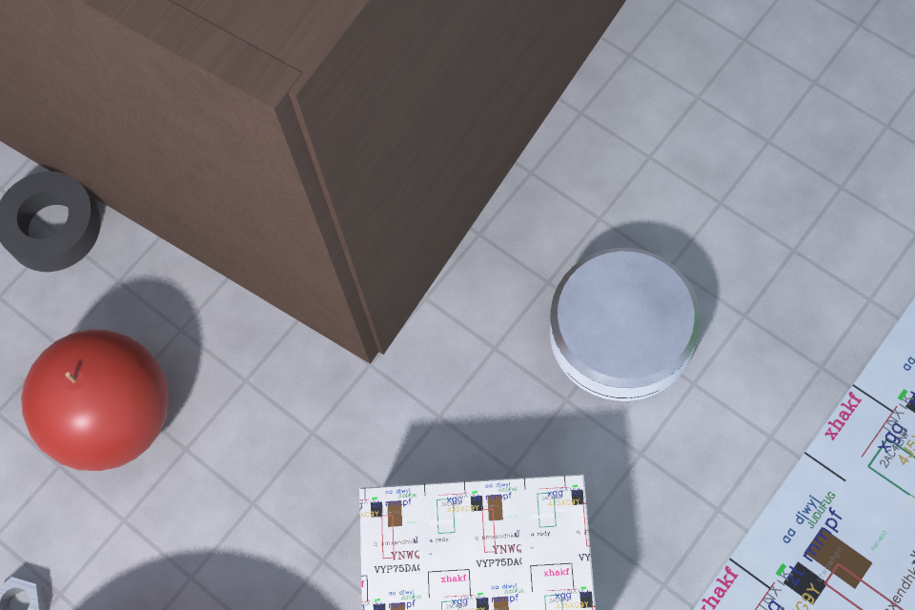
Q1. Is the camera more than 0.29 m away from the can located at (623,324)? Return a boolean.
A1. true

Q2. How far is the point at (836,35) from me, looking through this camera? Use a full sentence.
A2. The distance from the camera to the point at (836,35) is 0.813 m.

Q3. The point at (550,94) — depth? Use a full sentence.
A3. Relative to the camera, the point at (550,94) sits at a depth of 0.784 m.

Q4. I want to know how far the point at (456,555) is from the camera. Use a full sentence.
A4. The estimated depth of the point at (456,555) from the camera is 0.646 m.

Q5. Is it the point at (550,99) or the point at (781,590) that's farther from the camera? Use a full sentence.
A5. Comparing the point at (550,99) with the point at (781,590), the object at greater depth is the point at (781,590).

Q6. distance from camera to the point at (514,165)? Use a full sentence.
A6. In camera coordinates, the point at (514,165) has a depth of 0.792 m.

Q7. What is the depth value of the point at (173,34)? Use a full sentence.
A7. The camera is separated from the point at (173,34) by 0.483 m.

